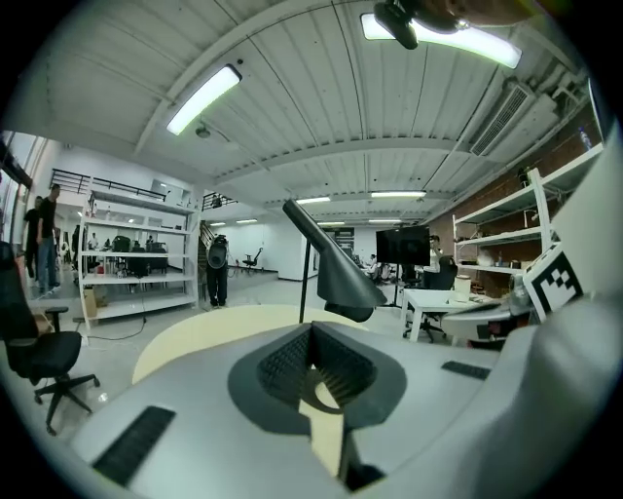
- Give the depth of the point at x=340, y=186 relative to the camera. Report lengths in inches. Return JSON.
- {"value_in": 150.9}
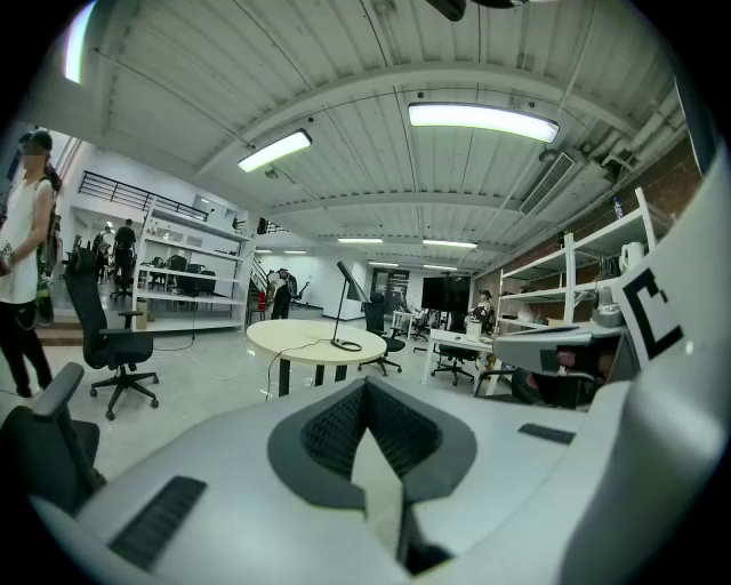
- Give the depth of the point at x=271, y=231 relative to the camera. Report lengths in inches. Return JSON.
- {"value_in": 241.1}
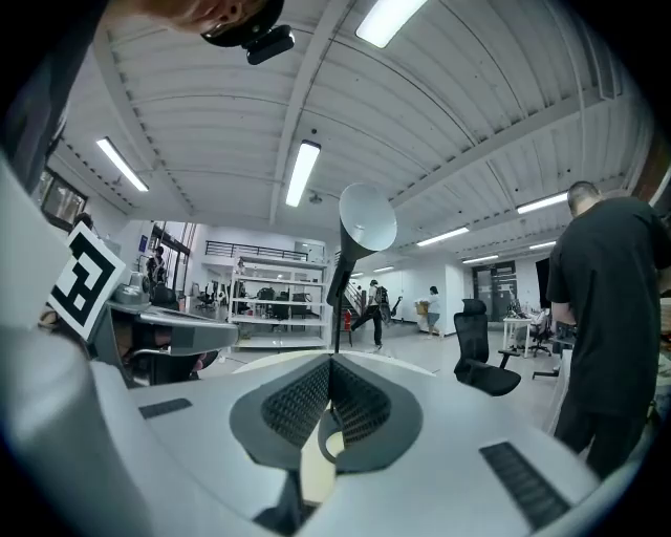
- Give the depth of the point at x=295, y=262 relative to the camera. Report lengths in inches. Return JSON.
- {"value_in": 135.2}
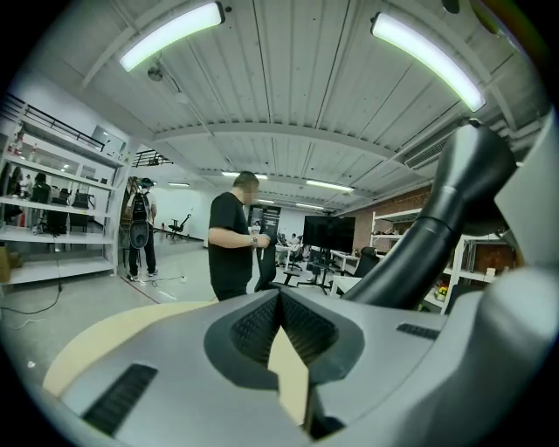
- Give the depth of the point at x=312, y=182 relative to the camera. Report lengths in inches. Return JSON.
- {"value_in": 125.4}
